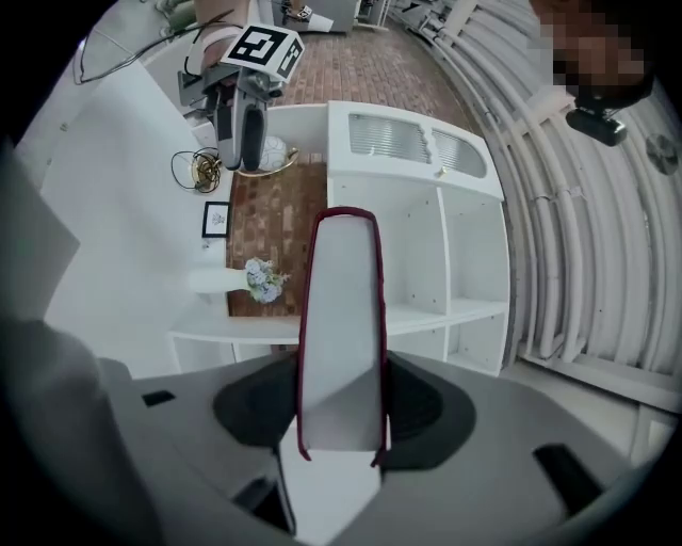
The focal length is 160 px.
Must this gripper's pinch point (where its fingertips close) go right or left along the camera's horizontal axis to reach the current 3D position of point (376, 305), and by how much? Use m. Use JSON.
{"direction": "right", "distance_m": 0.027}

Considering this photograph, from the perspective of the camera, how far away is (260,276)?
0.473 m

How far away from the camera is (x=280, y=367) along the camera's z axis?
0.226 feet

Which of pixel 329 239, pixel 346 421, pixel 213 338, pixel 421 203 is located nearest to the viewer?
pixel 346 421

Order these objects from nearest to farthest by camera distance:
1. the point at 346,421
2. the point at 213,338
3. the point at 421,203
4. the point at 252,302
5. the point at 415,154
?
the point at 346,421 → the point at 213,338 → the point at 415,154 → the point at 421,203 → the point at 252,302

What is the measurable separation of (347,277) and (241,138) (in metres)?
0.218

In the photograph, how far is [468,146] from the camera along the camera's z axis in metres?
0.427

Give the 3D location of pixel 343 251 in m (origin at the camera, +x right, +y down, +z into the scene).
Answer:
(0.000, -0.015, 0.106)

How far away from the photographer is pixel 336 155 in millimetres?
363

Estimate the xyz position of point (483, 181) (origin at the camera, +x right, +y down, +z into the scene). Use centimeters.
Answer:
(49.4, -32.4, 41.9)

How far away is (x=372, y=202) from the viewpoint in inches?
21.82

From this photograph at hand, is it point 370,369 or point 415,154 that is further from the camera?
point 415,154

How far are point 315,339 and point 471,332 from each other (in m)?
0.828

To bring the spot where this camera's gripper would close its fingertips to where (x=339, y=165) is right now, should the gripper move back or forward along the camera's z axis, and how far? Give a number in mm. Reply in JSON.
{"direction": "forward", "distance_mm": 257}

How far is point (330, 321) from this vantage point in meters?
0.093

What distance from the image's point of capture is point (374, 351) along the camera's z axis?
0.085 m

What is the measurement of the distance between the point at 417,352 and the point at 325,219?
64.7cm

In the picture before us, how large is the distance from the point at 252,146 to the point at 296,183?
1.739 feet

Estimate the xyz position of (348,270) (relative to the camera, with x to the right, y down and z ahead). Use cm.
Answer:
(0.3, -0.2, 10.2)

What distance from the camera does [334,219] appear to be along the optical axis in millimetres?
113

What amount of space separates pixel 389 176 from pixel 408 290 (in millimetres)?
442

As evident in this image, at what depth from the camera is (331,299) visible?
0.097m

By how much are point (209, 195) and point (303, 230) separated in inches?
17.41

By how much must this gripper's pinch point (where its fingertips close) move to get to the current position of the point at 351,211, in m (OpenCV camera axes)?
(0.012, -0.098, 0.008)

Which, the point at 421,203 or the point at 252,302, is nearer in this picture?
the point at 421,203

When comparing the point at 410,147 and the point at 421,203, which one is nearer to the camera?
the point at 410,147

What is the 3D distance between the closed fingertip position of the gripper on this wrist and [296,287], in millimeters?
602
